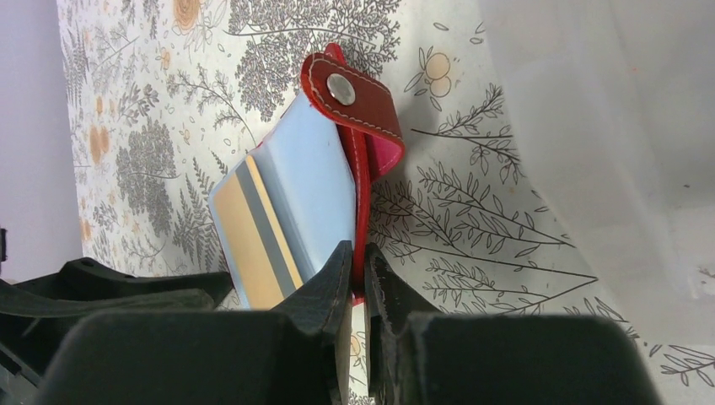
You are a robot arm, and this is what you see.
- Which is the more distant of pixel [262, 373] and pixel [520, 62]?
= pixel [520, 62]
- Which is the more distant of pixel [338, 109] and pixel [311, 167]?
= pixel [311, 167]
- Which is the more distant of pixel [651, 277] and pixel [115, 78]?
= pixel [115, 78]
